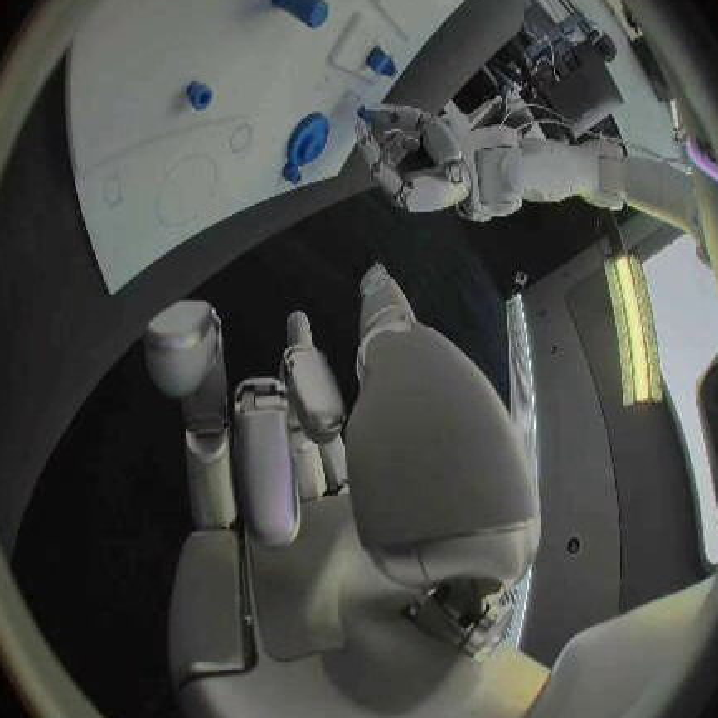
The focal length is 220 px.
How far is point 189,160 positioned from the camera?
12.2 cm

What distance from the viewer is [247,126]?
0.480 feet

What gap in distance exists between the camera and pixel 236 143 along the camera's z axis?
15.1 cm

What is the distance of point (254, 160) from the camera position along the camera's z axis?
18.8 cm
